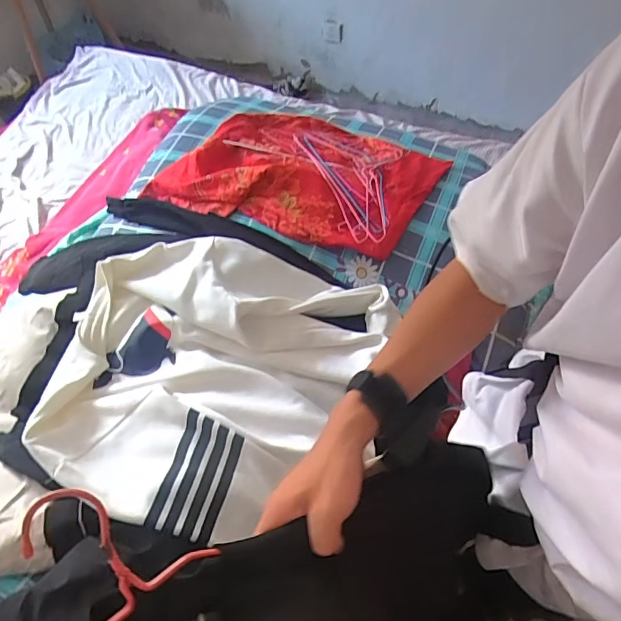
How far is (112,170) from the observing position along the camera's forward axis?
149.7 centimetres

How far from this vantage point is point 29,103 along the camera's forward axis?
1.765 metres

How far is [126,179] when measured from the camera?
1.418 m

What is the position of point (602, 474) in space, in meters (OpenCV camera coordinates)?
(0.193, 0.108, 0.311)

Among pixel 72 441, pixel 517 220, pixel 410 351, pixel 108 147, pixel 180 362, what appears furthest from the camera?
pixel 108 147

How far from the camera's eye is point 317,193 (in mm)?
1118

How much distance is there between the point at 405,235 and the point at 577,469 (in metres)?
0.811

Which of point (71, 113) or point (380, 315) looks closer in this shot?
point (380, 315)

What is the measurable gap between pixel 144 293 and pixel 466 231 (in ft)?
2.125

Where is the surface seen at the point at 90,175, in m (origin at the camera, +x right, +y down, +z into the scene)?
(-0.732, -0.450, 1.563)

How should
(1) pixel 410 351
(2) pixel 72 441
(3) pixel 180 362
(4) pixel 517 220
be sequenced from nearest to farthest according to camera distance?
1. (4) pixel 517 220
2. (1) pixel 410 351
3. (2) pixel 72 441
4. (3) pixel 180 362

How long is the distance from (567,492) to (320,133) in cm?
110.9

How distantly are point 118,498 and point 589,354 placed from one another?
619mm

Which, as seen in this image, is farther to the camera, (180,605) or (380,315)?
(380,315)

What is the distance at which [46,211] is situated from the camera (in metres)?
1.488

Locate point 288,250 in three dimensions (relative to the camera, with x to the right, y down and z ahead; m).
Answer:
(-0.048, -0.132, 1.038)

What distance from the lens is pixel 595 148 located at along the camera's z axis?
27.3 cm

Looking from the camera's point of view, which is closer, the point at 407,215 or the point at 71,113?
the point at 407,215

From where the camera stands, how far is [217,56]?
2441 mm

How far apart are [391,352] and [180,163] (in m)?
0.921

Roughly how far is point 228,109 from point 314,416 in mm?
967

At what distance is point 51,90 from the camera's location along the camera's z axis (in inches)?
70.59

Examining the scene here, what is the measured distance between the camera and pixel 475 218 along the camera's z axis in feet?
1.334
